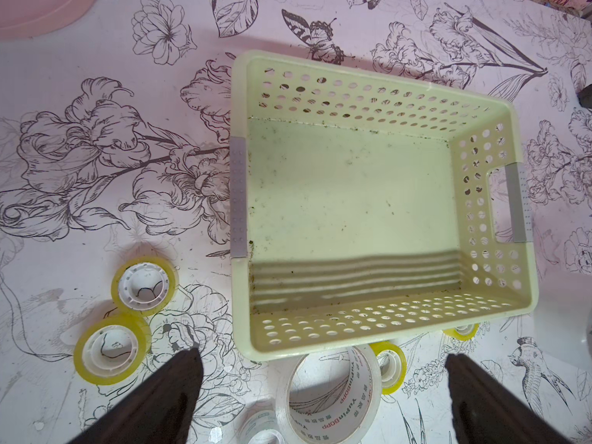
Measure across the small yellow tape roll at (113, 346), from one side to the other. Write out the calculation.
True size ≈ 4.6 cm
Edge pixels: (99, 322), (127, 377)
Size in the image = sqrt((127 - 99)^2 + (377 - 322)^2) = 62 px
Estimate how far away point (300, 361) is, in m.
0.220
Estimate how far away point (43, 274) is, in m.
0.206
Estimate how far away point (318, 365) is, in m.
0.270
